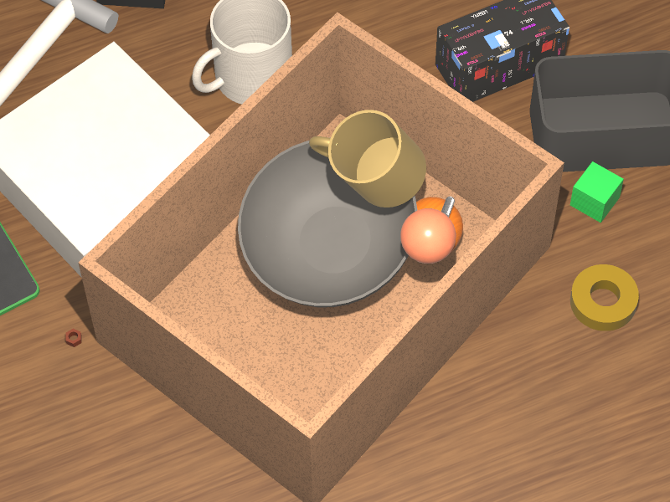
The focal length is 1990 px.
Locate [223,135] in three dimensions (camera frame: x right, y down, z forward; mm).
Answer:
(-115, -118, 2037)

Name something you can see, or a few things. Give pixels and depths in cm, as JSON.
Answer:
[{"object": "block", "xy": [596, 192], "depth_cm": 215.3}]

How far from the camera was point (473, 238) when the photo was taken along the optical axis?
7.111ft

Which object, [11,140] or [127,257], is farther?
[11,140]

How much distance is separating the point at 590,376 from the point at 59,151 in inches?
24.36

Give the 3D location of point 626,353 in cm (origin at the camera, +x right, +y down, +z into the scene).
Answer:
(30.8, 10.8, 209.8)

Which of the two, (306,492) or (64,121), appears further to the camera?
(64,121)

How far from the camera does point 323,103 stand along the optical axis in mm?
2198

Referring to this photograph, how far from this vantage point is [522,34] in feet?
7.275

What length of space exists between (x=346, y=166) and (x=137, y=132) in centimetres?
24.3

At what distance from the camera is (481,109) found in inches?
80.77

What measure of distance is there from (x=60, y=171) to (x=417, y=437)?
47.9cm

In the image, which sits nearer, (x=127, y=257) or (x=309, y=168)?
(x=127, y=257)

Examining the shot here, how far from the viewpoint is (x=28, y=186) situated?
212.7cm

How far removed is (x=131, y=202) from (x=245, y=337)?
0.188 metres

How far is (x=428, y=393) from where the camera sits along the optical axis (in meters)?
2.076

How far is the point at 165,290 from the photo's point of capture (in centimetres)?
213.7

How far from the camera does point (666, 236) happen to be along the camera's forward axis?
7.120 feet
